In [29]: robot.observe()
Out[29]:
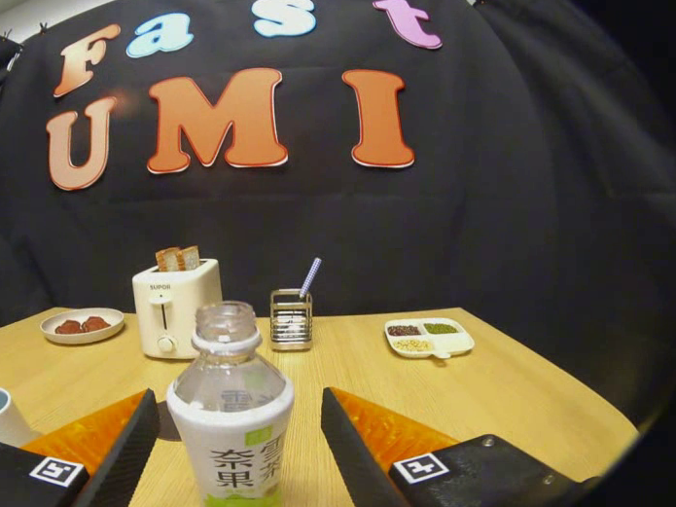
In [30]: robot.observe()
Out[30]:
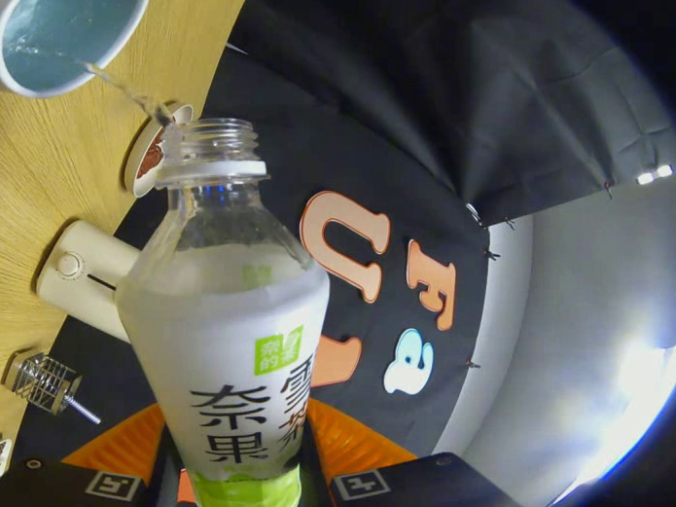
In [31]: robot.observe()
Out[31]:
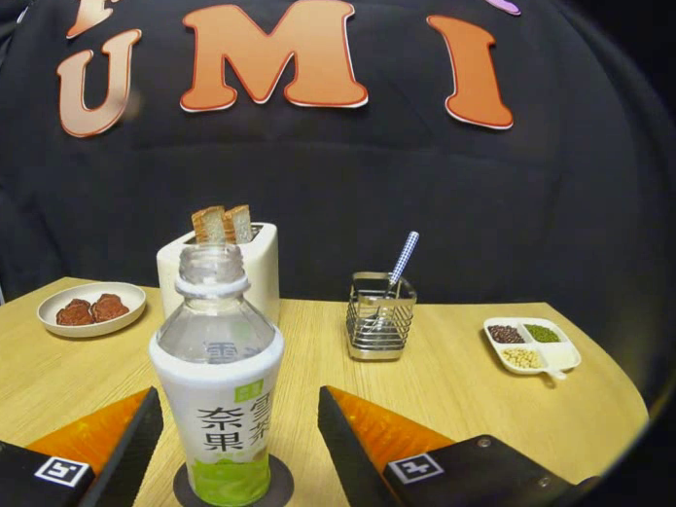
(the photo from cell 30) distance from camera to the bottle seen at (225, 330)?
6.2 cm.
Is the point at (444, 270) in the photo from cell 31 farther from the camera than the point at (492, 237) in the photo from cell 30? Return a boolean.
False
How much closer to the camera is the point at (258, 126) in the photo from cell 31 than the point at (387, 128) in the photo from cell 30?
54.0 cm.
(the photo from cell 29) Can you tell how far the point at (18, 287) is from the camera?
63.2 cm.
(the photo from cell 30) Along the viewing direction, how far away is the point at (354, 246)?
88.8 cm.
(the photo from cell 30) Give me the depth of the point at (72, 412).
38.9 cm.
